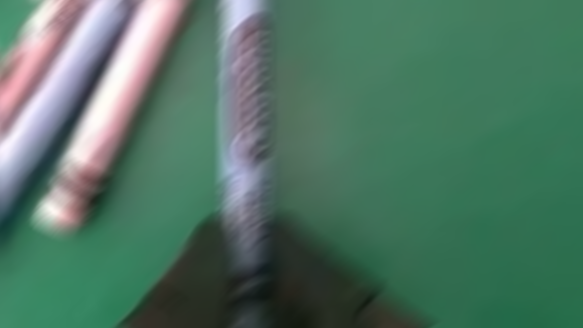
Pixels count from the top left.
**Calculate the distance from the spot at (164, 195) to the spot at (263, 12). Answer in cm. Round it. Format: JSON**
{"value_cm": 4}

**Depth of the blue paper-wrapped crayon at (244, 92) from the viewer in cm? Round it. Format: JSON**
{"value_cm": 10}

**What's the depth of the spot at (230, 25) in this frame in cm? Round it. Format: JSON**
{"value_cm": 11}

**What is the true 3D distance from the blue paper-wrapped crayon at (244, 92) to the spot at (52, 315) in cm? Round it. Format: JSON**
{"value_cm": 6}

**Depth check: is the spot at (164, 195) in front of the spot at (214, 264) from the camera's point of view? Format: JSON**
{"value": false}

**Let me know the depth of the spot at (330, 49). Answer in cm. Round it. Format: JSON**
{"value_cm": 12}

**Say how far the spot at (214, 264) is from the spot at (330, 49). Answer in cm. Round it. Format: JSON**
{"value_cm": 6}

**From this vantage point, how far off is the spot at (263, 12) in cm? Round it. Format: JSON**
{"value_cm": 11}

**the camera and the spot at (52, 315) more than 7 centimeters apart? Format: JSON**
{"value": true}

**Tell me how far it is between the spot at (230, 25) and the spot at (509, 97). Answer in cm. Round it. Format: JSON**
{"value_cm": 6}

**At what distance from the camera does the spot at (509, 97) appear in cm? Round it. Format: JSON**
{"value_cm": 12}

